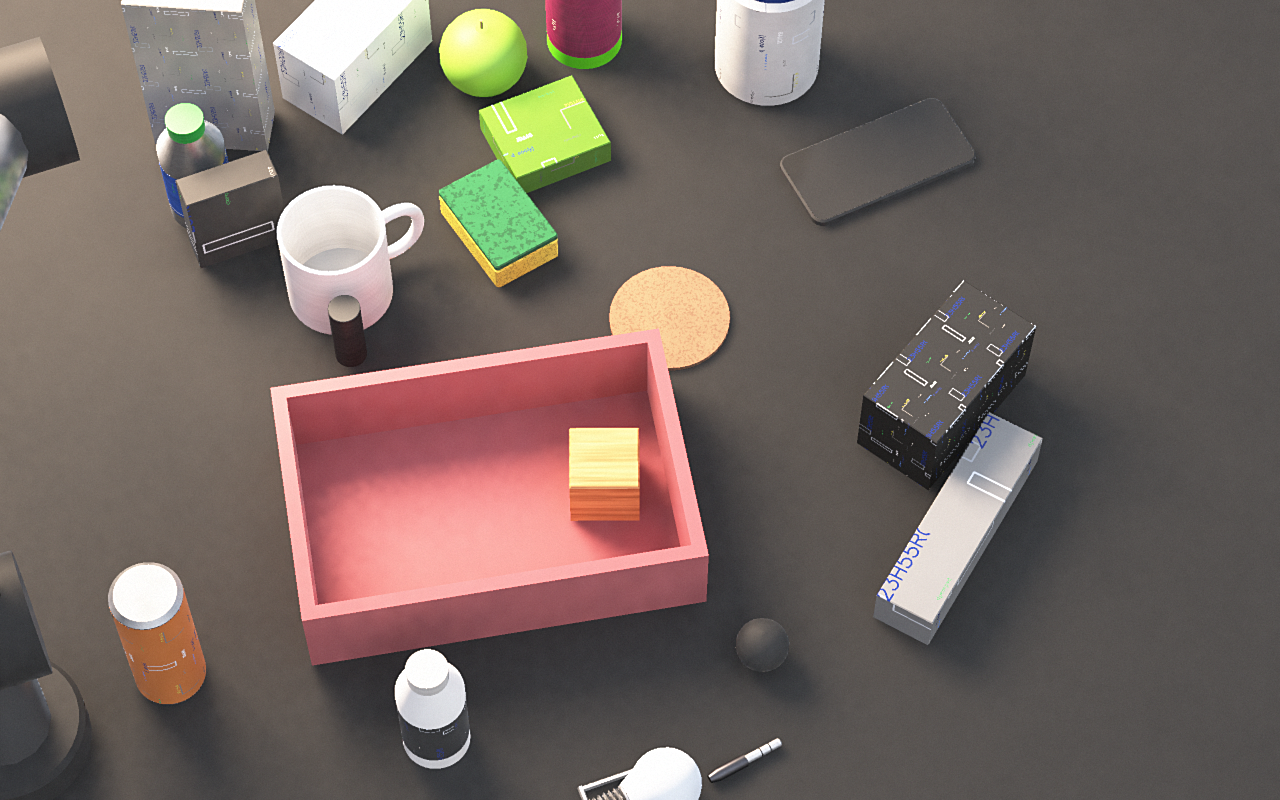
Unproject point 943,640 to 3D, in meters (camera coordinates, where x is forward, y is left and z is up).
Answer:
(2.143, -0.228, -0.181)

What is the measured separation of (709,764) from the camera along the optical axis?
2091 millimetres

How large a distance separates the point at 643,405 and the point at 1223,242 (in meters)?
0.50

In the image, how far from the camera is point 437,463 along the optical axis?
7.271 feet

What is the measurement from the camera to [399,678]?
6.666ft

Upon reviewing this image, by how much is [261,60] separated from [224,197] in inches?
5.32

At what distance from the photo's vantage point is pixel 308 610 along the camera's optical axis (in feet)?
6.79

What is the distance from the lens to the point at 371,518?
219.1 centimetres

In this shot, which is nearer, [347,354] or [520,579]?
[520,579]

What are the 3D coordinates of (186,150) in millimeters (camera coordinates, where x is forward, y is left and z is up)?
(2250, 358, 197)

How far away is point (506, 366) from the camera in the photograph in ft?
7.16

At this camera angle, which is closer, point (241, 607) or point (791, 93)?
point (241, 607)

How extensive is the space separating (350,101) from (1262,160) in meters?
0.76

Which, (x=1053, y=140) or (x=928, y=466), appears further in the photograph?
(x=1053, y=140)

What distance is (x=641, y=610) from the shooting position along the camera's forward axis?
2.15 metres

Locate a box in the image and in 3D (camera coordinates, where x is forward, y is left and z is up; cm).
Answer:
[945, 384], at (217.0, -23.2, 1.2)

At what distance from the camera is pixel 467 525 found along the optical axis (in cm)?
218.8

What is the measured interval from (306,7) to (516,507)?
0.53m
